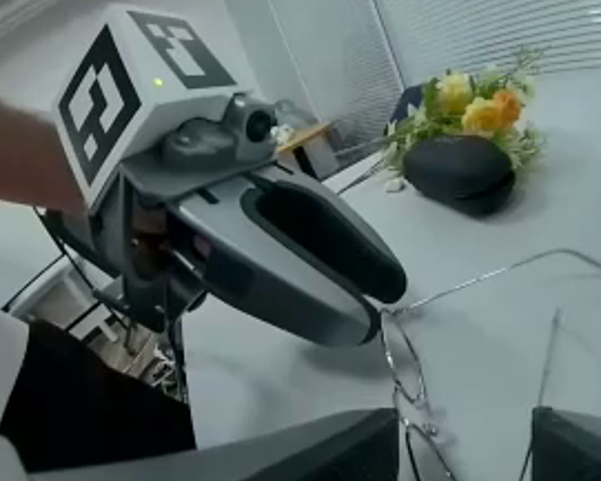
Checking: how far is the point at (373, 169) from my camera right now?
Looking through the camera, the point at (373, 169) is about 54.7 cm away.

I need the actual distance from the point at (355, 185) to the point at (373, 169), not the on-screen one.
As the crow flies, the point at (355, 185) to the point at (373, 169) is 4.0 cm.

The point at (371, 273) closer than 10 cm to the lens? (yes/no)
No.

